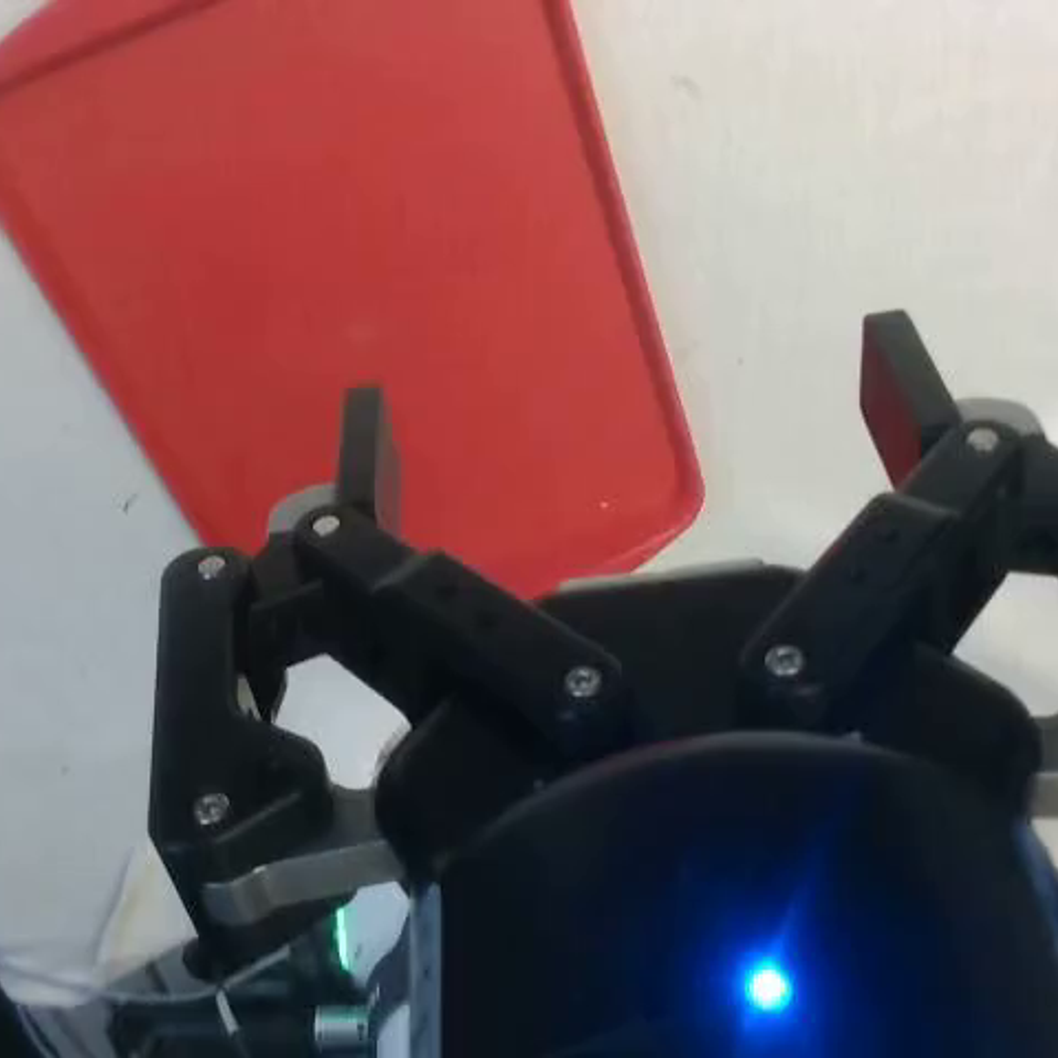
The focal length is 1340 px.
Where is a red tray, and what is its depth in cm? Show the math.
Position in the image: (274, 203)
Edges: (87, 355), (622, 206)
Span in pixels = √((622 − 87)² + (355 − 206)²) = 555 px
Real span ≈ 25.8 cm
Distance = focal length × real span / span in pixels = 1340 × 25.8 / 555 = 62.3 cm
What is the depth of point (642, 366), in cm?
67.2
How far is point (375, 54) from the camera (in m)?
0.560
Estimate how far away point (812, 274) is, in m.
0.649
